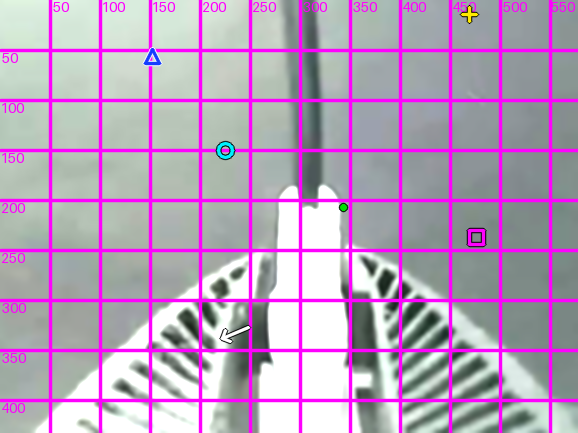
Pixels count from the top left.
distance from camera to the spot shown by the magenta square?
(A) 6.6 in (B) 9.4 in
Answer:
(B)
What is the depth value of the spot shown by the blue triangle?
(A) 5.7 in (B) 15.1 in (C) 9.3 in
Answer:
(B)
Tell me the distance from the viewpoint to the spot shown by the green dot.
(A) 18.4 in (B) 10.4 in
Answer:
(B)
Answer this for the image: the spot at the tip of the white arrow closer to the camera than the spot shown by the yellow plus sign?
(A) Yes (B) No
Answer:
(A)
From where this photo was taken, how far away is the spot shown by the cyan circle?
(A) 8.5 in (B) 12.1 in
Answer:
(B)
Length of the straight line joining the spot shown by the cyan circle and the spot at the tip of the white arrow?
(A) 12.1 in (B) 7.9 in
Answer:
(B)
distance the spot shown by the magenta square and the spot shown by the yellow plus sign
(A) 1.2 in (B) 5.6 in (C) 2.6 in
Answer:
(B)
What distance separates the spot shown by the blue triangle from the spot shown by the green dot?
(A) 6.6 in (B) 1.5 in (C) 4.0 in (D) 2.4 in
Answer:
(A)
